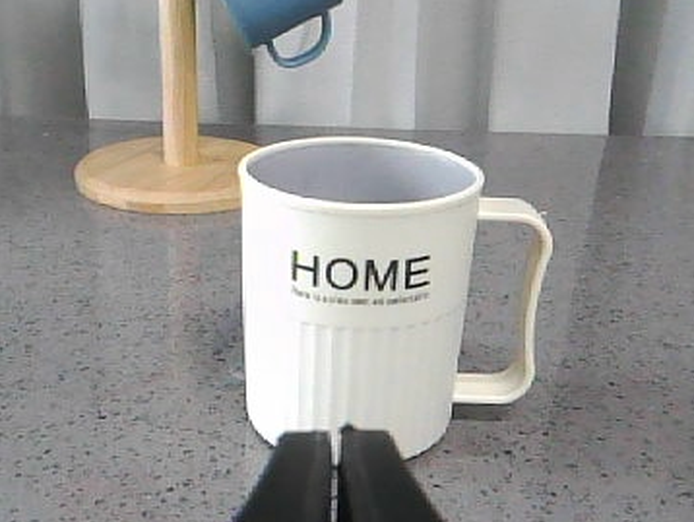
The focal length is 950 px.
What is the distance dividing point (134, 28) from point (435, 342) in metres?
0.493

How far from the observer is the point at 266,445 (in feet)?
1.118

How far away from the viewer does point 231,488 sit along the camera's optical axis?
1.042ft

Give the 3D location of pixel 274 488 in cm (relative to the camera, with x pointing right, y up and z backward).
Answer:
(-0.7, -2.3, -9.7)

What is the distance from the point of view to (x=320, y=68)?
0.735 meters

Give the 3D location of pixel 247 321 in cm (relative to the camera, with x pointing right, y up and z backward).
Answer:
(-3.5, -2.1, -33.1)

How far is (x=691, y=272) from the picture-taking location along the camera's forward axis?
0.506 m

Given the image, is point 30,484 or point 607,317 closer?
point 30,484

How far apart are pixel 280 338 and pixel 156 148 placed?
356 millimetres

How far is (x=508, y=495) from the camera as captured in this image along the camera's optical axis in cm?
31.9

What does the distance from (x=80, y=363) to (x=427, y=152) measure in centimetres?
16.5

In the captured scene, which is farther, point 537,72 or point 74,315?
point 537,72

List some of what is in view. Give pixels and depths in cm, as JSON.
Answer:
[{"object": "cup", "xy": [357, 292], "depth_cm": 29.9}]

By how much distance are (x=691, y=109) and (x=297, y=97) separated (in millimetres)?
309

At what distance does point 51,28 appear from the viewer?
757mm

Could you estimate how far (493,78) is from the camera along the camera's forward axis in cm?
75.0

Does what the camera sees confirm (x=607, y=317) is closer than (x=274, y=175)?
No

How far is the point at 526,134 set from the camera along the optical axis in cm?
75.2
